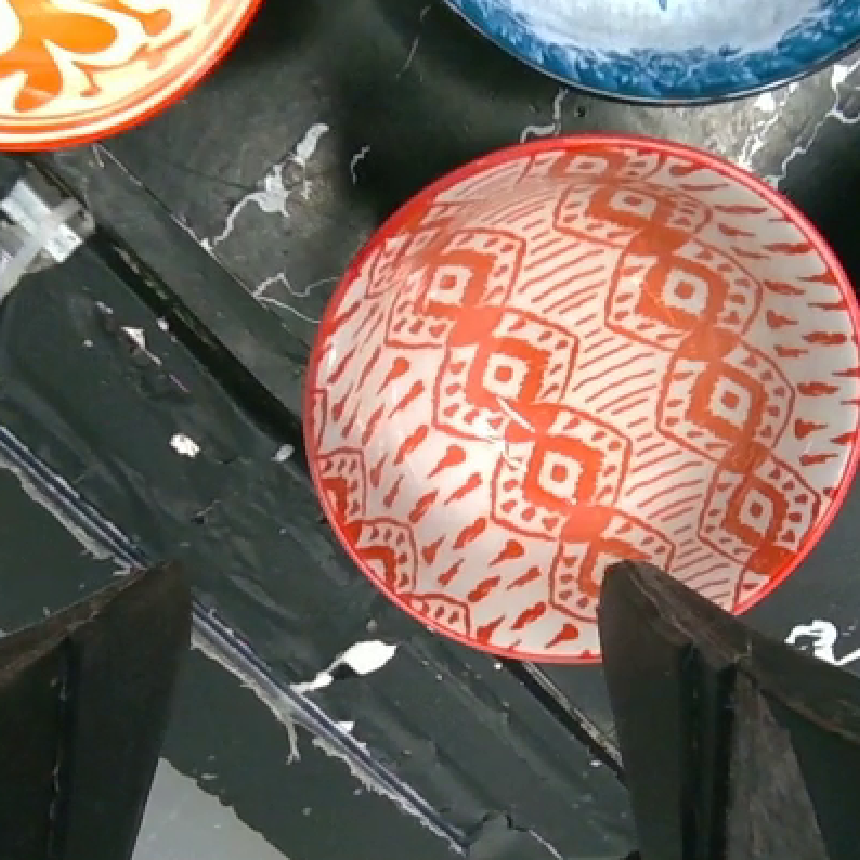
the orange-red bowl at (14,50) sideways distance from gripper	78 millimetres to the left
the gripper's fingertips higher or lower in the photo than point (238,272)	lower
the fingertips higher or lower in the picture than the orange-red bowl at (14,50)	lower
